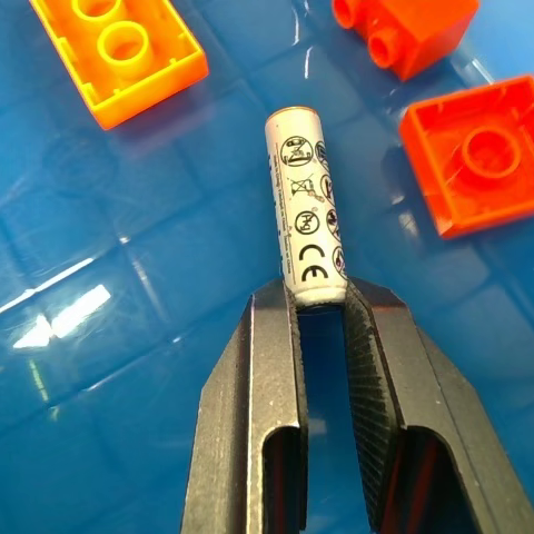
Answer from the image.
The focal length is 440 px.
the battery at (306, 216) camera depth:
99 mm
the battery at (306, 216) width across:
13 mm
the blue bin at (83, 261) camera range:
120 mm
